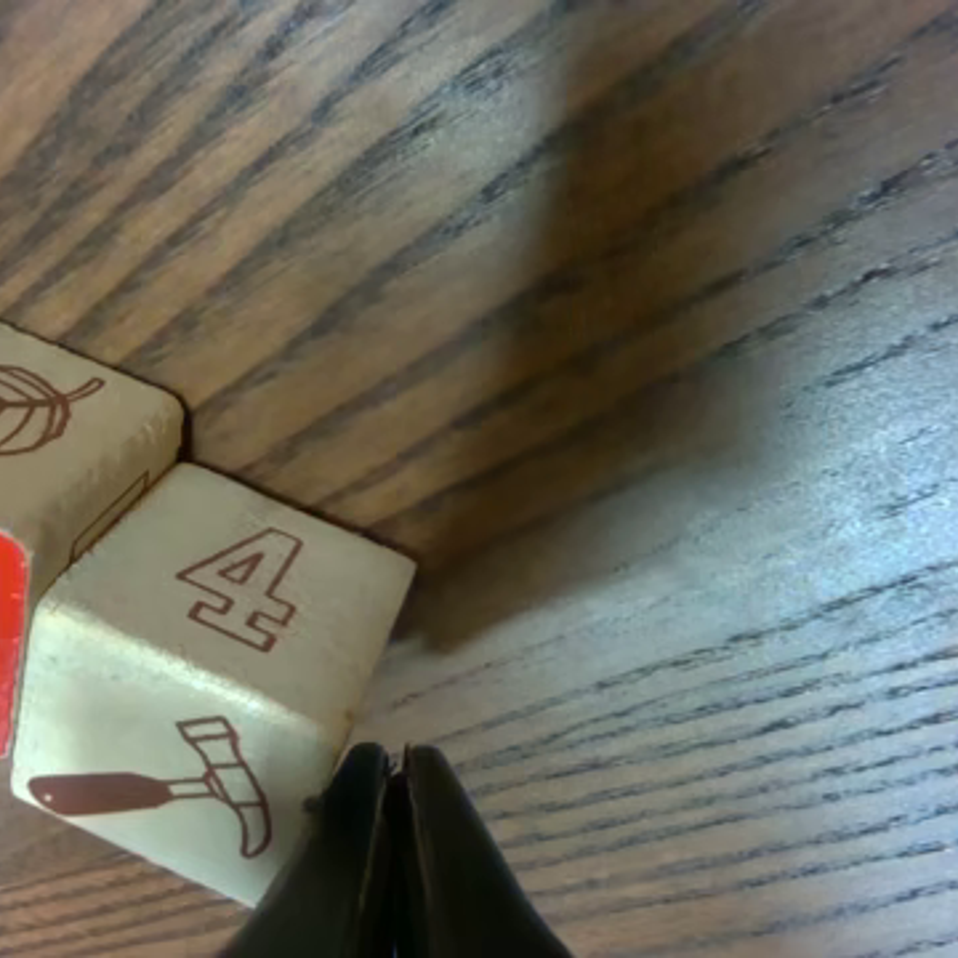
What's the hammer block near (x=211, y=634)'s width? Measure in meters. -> 0.029
